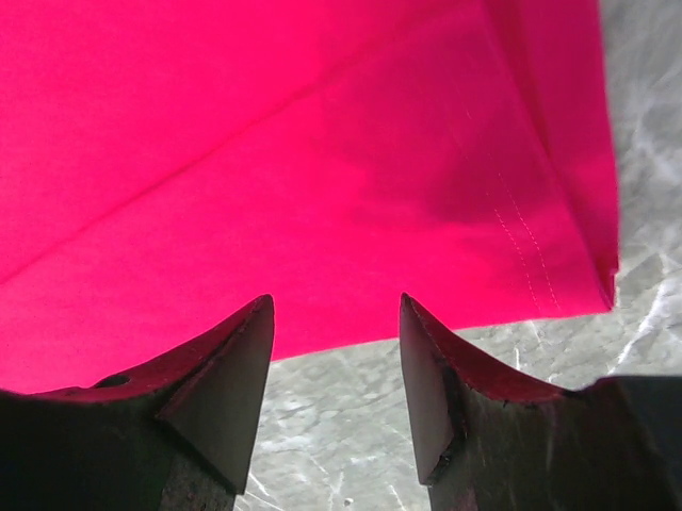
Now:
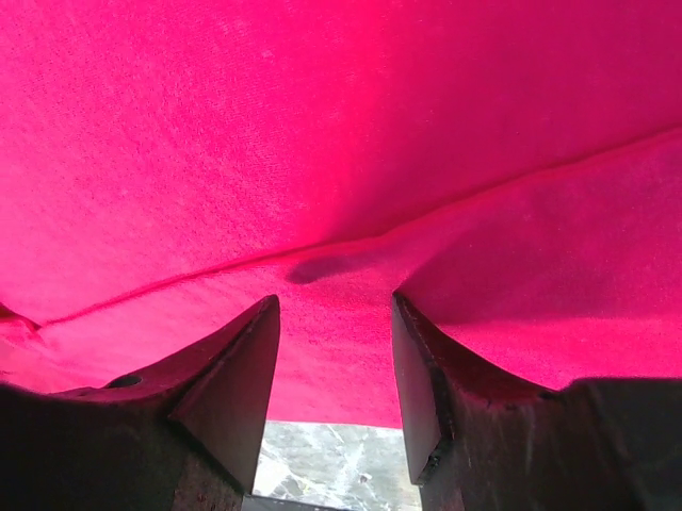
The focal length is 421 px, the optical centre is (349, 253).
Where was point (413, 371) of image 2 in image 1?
on the gripper
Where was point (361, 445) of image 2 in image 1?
[341, 473]
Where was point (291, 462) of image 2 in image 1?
[287, 501]
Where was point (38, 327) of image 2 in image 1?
hidden
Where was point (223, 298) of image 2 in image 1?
hidden
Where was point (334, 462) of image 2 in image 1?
[322, 493]
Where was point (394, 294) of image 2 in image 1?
moved
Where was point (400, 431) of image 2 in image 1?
[367, 456]
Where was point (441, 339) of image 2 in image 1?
on the gripper
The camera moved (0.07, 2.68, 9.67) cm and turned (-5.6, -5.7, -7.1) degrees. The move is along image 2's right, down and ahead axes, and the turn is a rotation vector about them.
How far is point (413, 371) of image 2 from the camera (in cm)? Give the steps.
In image 1: it moves with the camera, so can't triangulate
Depth ~ 9.8 cm
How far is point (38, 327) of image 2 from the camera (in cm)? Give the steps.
In image 1: hidden, so can't triangulate
Depth ~ 28.5 cm
